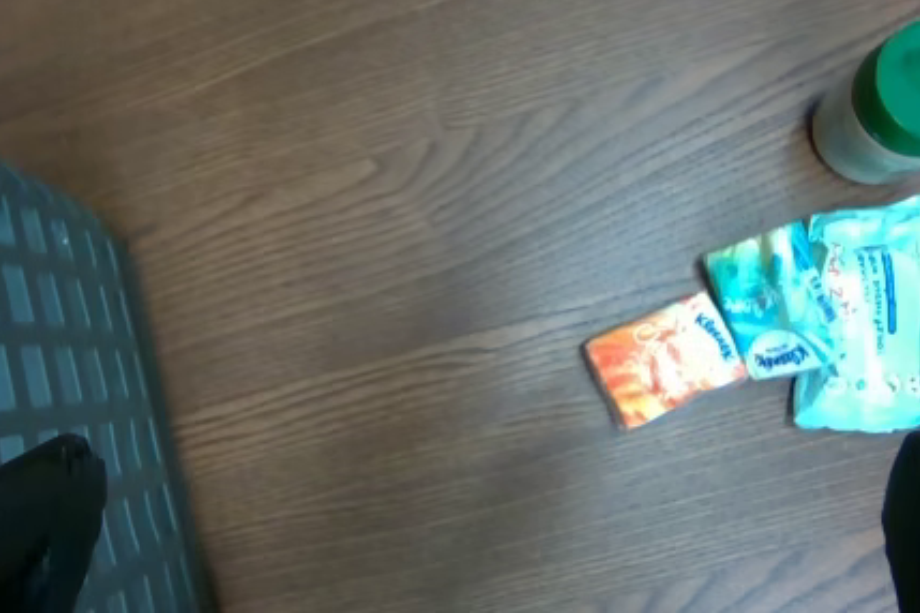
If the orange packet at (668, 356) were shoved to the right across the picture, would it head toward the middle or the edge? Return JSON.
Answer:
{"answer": "the edge"}
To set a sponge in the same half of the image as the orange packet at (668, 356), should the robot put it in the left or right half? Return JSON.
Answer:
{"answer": "right"}
